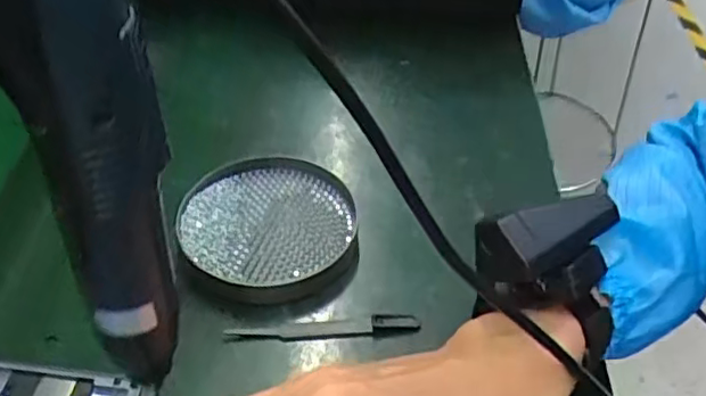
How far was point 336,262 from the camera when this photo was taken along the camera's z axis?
1.438 feet

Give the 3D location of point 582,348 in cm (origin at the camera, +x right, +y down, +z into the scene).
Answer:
(10.6, 6.9, 32.5)

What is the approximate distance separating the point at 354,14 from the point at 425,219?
0.522m

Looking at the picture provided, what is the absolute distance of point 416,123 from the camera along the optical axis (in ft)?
1.898

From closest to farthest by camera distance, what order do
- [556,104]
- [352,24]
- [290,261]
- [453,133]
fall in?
[290,261] < [453,133] < [352,24] < [556,104]

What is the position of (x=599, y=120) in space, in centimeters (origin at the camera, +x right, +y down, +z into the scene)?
(76.0, -24.0, 217.7)

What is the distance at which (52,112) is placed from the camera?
18.6cm

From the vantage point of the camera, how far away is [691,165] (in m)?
0.379

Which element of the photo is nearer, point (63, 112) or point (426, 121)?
point (63, 112)

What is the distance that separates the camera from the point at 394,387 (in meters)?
0.285

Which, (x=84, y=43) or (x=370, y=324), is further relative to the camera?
(x=370, y=324)

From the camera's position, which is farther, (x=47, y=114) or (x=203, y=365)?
(x=203, y=365)

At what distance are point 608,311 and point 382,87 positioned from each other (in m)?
0.318

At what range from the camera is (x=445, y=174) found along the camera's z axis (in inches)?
21.45

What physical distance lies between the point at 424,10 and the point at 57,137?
0.550 metres

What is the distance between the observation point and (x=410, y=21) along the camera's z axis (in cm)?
72.0

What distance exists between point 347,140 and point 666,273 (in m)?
0.253

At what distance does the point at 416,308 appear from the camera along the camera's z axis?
42.4cm

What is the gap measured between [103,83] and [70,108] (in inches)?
0.43

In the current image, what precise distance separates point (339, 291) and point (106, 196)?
252 millimetres

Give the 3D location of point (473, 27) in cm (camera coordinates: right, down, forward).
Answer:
(12.4, -17.6, 73.0)

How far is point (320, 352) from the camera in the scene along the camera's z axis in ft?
1.334

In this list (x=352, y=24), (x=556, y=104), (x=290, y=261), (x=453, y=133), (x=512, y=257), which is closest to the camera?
(x=512, y=257)
